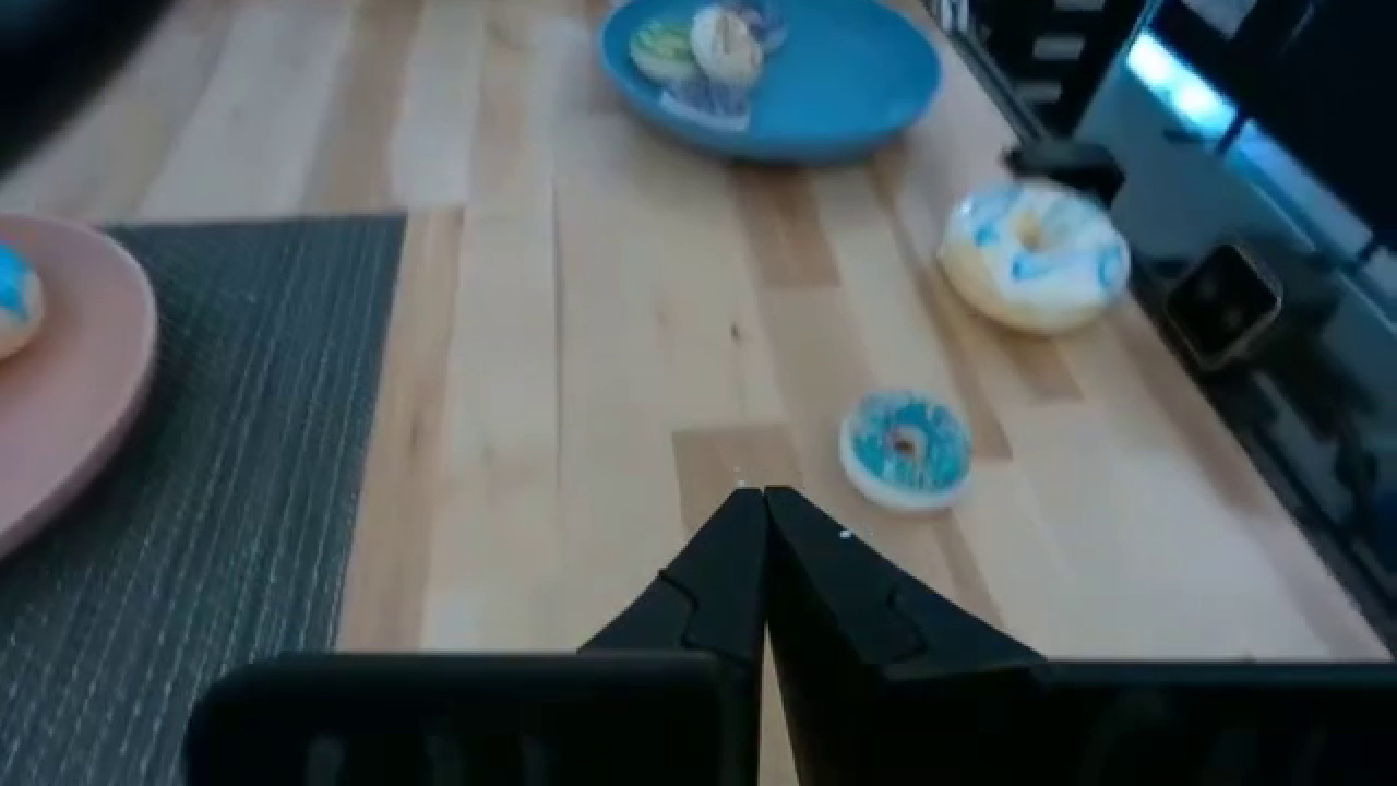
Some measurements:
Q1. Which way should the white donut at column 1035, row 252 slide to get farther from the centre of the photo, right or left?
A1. right

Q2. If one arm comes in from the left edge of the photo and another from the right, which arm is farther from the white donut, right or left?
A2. left

